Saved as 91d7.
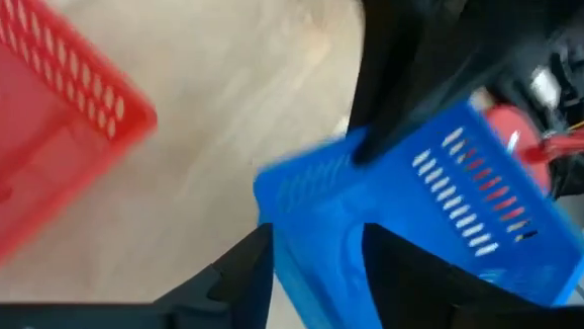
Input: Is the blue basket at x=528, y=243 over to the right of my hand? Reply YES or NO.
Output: YES
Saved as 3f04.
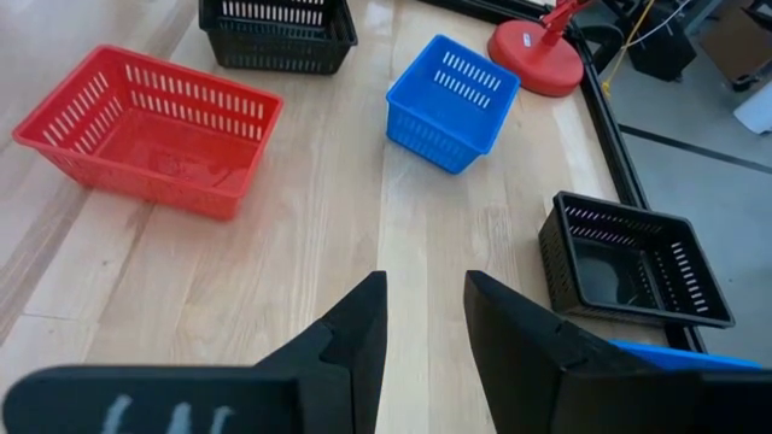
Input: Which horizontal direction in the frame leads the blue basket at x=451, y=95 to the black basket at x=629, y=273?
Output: right
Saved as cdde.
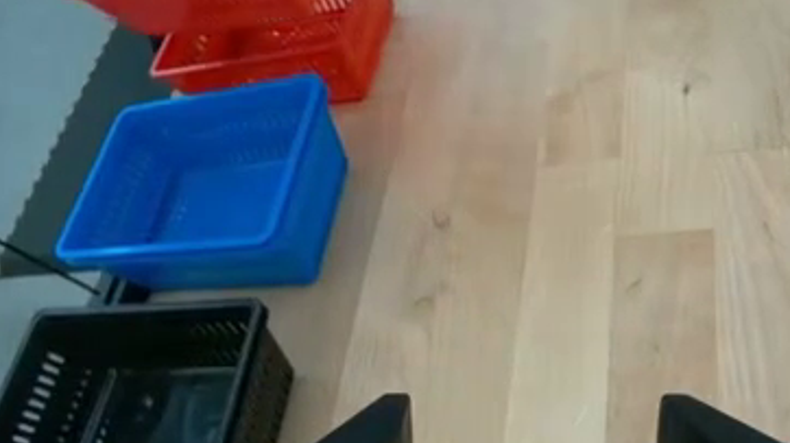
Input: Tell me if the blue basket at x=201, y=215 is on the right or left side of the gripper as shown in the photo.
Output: left
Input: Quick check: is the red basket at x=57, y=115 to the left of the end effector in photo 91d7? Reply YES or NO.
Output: YES
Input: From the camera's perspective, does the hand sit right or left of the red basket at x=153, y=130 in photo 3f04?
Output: right
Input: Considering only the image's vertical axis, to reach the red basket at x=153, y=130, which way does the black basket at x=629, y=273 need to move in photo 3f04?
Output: up
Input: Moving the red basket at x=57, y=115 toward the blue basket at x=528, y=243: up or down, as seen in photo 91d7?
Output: down
